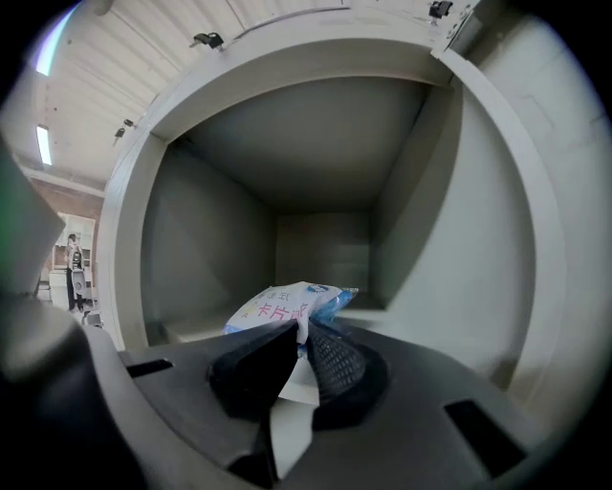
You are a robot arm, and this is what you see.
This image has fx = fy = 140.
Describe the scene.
A dark gripper holds a white and blue packet with pink printed characters in front of an open, pale, box-like compartment. The wide-angle view also shows a white ceiling with lights, and a person standing in the background on the left.

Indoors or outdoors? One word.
Indoors

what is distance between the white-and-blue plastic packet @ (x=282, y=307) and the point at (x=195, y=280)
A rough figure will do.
156 millimeters

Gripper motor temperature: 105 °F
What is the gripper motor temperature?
The gripper motor temperature is 105 °F.

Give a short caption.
Gripper holding a packet at an open compartment

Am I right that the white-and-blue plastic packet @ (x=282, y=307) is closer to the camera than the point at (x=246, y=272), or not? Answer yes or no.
Yes

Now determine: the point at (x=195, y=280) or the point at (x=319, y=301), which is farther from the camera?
The point at (x=195, y=280)

